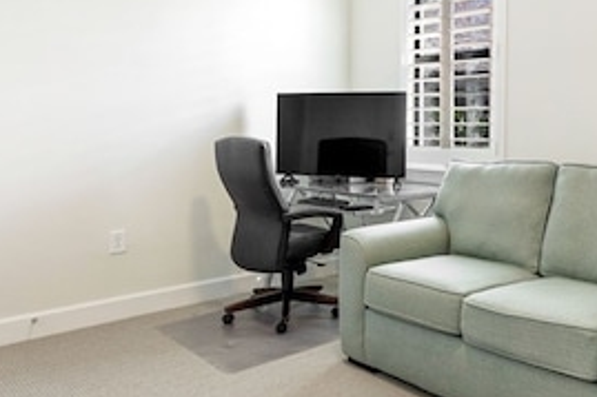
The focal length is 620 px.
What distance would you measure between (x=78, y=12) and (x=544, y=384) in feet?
9.88

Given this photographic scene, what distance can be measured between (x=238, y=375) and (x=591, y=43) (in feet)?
7.67

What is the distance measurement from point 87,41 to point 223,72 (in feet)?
2.66

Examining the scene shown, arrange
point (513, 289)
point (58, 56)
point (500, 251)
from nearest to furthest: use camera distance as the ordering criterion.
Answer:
point (513, 289) → point (500, 251) → point (58, 56)

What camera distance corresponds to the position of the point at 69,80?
3635 millimetres

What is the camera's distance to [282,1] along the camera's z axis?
4.33 m

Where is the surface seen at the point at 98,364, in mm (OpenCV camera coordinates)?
(-855, 734, 3239)

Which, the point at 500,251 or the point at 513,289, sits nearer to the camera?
the point at 513,289

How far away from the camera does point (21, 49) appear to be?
349 cm

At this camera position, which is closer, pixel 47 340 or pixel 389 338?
pixel 389 338

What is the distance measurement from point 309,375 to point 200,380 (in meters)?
0.46

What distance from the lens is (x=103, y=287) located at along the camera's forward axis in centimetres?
386

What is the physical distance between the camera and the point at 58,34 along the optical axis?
358 cm

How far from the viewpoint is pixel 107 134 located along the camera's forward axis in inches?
148

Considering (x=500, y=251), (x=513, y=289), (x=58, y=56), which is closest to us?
(x=513, y=289)

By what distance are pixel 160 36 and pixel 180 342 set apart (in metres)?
1.75

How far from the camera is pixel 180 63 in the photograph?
13.0ft

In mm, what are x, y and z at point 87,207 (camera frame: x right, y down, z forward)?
(-1085, 20, 3765)

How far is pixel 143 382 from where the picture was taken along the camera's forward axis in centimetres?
300

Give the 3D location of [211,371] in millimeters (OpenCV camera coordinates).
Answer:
(-342, 754, 3052)

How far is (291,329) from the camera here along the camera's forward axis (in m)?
3.56

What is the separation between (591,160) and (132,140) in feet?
8.44

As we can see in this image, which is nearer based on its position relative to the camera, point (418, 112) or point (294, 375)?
point (294, 375)
